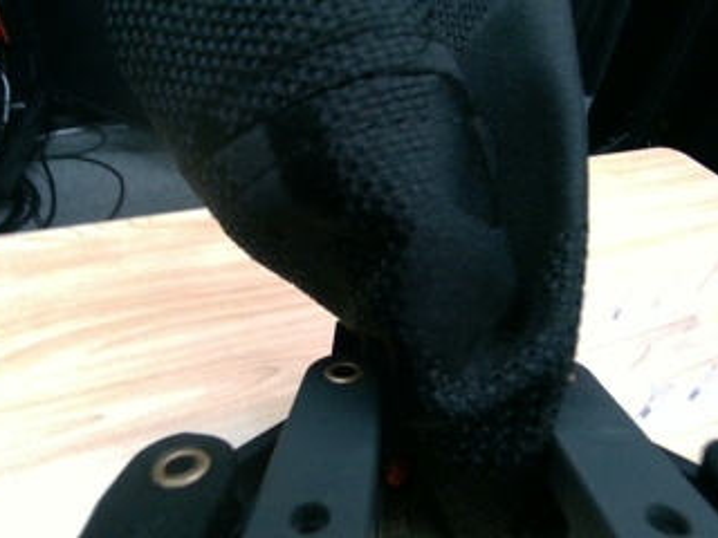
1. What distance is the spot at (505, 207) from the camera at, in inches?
3 in
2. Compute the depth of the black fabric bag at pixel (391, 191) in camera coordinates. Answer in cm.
6 cm
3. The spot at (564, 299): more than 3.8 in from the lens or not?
no
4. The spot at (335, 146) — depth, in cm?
6 cm
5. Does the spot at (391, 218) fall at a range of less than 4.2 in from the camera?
yes
